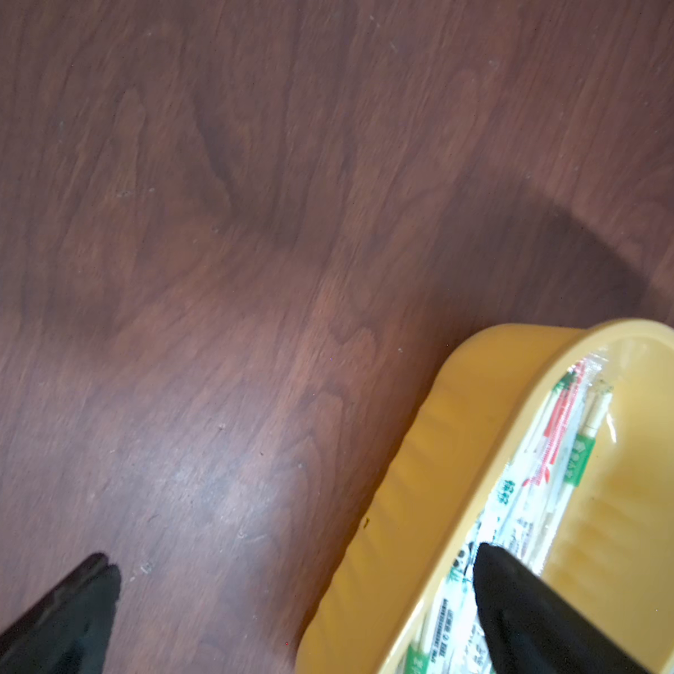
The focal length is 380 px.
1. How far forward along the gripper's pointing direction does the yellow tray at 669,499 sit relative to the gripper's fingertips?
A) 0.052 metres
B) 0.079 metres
B)
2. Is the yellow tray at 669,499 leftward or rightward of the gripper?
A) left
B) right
B)
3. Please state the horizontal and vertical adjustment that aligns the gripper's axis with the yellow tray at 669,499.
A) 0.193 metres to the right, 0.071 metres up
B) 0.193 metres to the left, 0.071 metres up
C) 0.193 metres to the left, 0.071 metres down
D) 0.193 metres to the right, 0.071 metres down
D)
